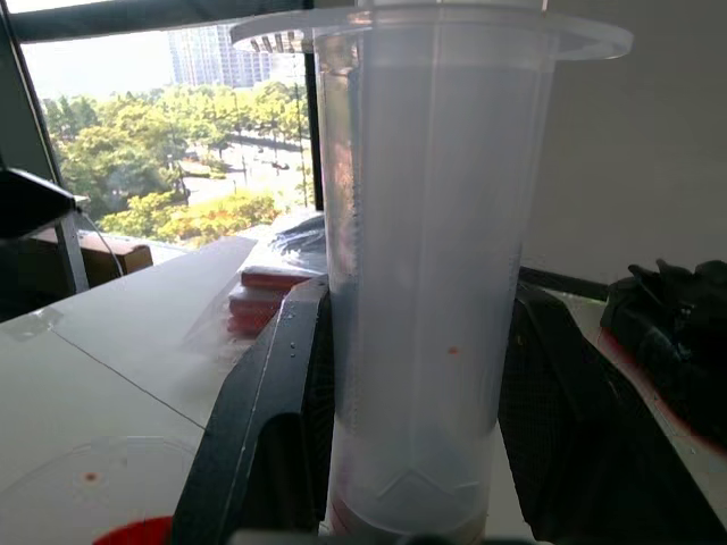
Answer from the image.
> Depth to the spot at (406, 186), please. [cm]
6.6 centimeters
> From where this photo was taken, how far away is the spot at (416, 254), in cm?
6.8 centimeters
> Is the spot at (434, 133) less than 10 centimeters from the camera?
yes
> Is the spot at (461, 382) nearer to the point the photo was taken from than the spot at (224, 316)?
yes
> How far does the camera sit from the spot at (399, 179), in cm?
6.6 centimeters
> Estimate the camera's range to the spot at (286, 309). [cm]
7.8 centimeters
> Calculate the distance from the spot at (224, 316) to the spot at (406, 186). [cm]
51.7 centimeters
